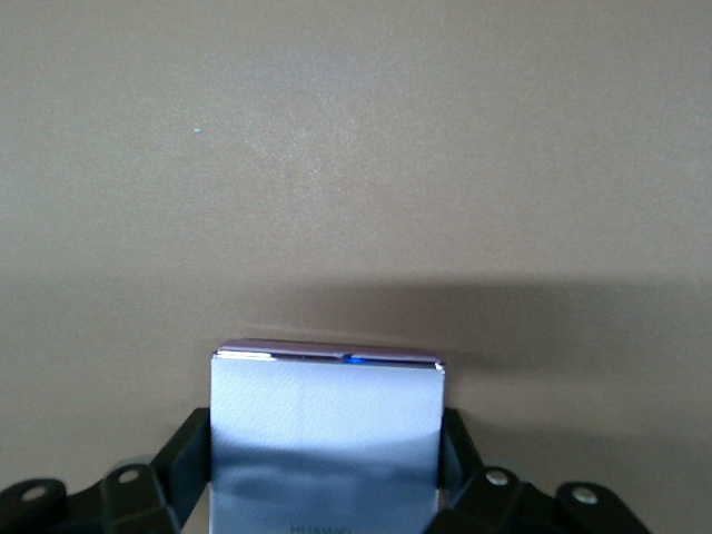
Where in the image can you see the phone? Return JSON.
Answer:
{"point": [329, 413]}
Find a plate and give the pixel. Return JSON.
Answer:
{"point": null}
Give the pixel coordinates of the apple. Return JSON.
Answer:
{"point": null}
